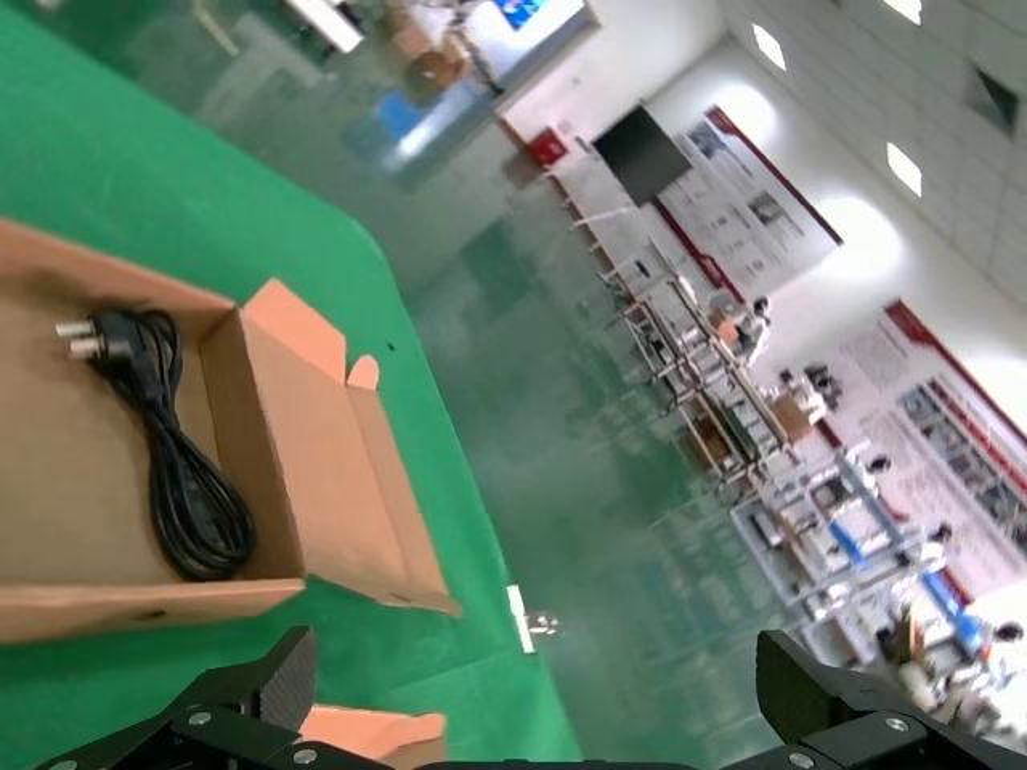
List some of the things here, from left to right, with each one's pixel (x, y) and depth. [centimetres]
black power cable: [202, 525]; 40.7 cm
brown cardboard box: [265, 390]; 49.0 cm
brown cardboard box: [401, 741]; 43.5 cm
red box: [548, 148]; 660.6 cm
black monitor: [644, 158]; 609.0 cm
brown cardboard box: [710, 440]; 490.4 cm
brown cardboard box: [719, 320]; 511.9 cm
white poster board: [746, 228]; 558.4 cm
brown cardboard box: [795, 422]; 448.5 cm
white poster board: [960, 462]; 427.7 cm

